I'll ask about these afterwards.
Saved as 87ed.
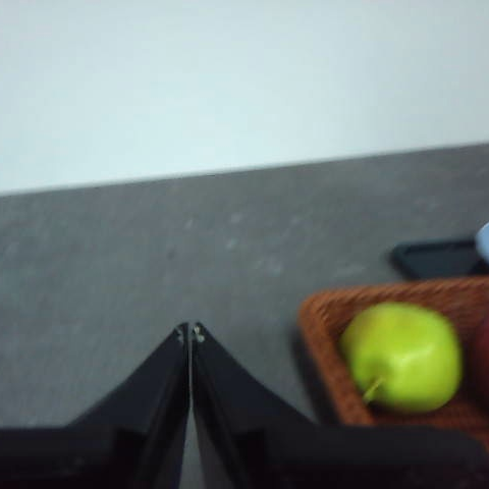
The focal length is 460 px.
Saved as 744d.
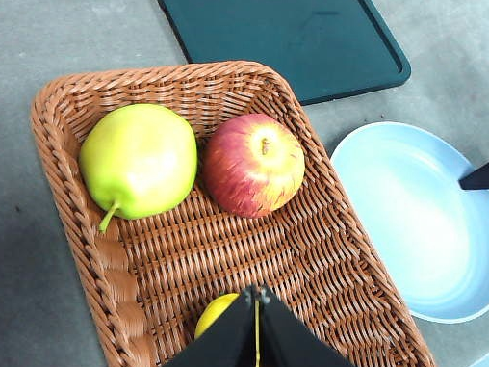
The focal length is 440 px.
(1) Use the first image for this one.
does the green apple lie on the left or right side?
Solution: Right.
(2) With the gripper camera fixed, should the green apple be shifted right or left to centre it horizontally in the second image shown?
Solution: Right.
